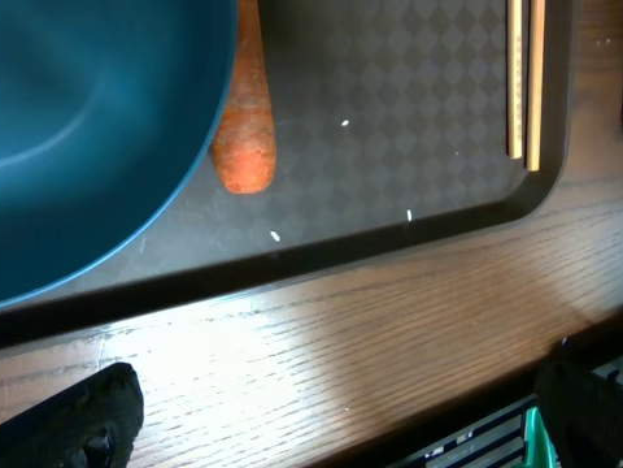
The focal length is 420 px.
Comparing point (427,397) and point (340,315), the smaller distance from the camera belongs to point (340,315).
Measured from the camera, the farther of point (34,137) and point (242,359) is point (242,359).
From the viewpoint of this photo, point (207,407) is 24 cm away.
